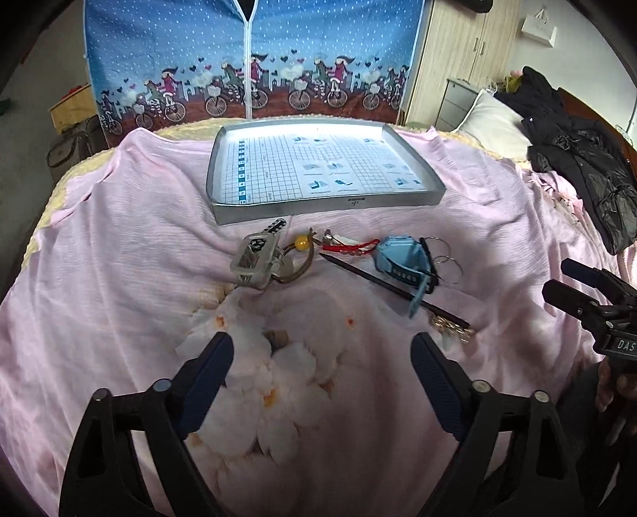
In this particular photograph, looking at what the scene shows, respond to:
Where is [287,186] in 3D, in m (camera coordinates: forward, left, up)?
(0.339, 0.047, 0.118)

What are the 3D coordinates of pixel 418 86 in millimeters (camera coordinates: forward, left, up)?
(961, -527, 970)

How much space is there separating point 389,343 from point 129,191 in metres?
0.40

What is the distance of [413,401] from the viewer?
0.523 ft

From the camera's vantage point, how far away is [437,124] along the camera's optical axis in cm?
114.1

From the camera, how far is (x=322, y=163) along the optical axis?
15.10 inches

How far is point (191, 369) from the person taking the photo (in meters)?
0.07

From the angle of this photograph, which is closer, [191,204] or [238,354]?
[238,354]

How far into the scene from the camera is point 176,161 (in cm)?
34.2

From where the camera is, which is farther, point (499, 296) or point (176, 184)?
point (176, 184)

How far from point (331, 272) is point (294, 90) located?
988 millimetres

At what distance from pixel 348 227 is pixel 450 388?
25.6cm

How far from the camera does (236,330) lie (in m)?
0.17

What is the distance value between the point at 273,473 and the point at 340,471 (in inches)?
1.89

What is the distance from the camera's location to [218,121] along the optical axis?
1.557ft

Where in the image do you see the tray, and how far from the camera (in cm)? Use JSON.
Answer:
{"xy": [331, 205], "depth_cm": 30.6}

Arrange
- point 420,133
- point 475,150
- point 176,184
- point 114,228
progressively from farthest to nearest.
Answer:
1. point 475,150
2. point 420,133
3. point 176,184
4. point 114,228

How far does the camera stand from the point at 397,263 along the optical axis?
9.69 inches
